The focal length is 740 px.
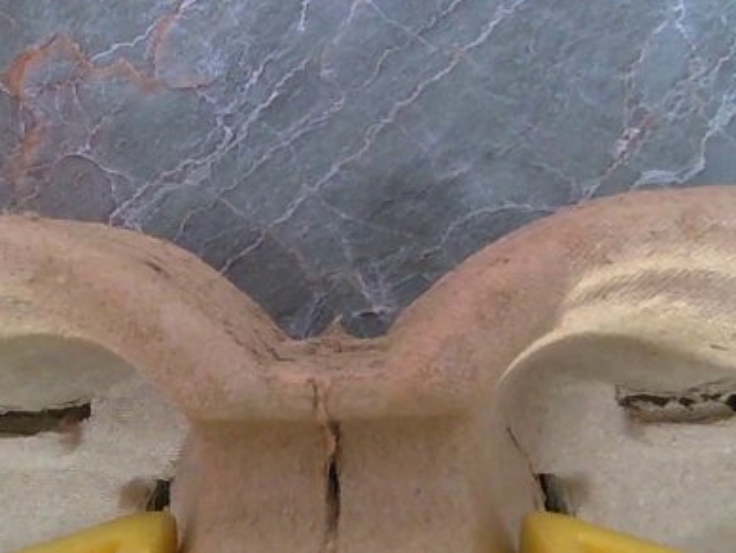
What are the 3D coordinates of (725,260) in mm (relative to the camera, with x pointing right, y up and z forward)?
(38, 2, 79)

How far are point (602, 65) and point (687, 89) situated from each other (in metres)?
0.02

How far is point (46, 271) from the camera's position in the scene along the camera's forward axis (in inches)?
2.96

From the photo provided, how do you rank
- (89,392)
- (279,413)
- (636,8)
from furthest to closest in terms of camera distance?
1. (636,8)
2. (89,392)
3. (279,413)

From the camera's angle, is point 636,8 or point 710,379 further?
point 636,8

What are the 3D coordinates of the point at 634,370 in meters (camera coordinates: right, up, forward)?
(0.033, -0.012, 0.093)

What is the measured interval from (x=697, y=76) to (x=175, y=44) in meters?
0.10

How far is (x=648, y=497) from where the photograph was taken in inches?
3.99

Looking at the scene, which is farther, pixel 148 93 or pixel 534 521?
pixel 148 93

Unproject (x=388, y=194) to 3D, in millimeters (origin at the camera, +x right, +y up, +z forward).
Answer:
(4, 16, 143)

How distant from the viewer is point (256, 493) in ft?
0.24

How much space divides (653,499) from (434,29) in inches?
3.56

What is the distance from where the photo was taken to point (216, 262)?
0.473 ft

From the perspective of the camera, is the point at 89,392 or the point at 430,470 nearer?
the point at 430,470

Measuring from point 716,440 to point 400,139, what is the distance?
0.248 ft

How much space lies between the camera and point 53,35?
0.467 ft

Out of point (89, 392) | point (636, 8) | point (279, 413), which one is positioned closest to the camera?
point (279, 413)

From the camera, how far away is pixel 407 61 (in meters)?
0.14

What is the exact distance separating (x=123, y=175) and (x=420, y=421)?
9.4 cm

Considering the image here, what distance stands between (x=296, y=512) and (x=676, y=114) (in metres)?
0.11

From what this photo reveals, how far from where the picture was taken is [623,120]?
0.14m

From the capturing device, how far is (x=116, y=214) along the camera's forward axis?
0.14 m

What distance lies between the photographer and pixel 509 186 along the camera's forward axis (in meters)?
0.14
